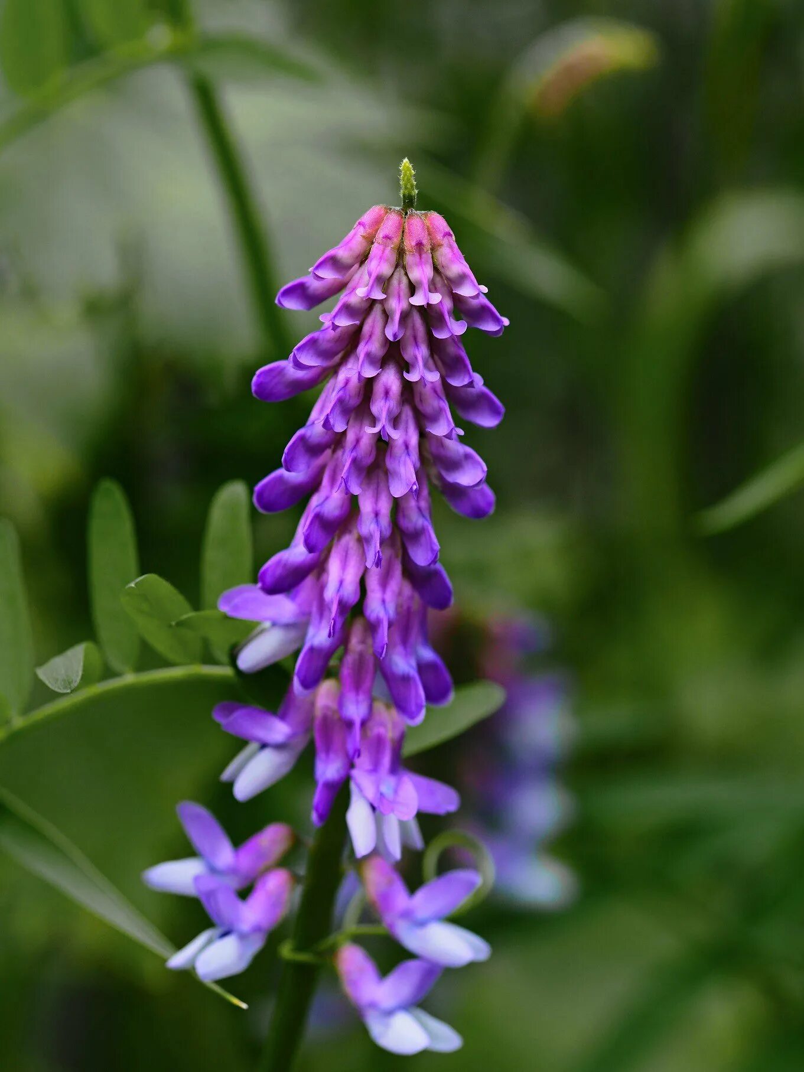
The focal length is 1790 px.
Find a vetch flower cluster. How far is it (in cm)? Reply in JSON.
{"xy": [358, 605], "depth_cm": 13.5}
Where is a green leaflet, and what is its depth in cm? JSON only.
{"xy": [113, 574], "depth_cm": 15.0}
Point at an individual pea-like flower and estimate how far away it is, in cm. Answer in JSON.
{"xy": [389, 789], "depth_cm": 13.0}
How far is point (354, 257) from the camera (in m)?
0.13
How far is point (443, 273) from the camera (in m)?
0.13
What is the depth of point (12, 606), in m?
0.15
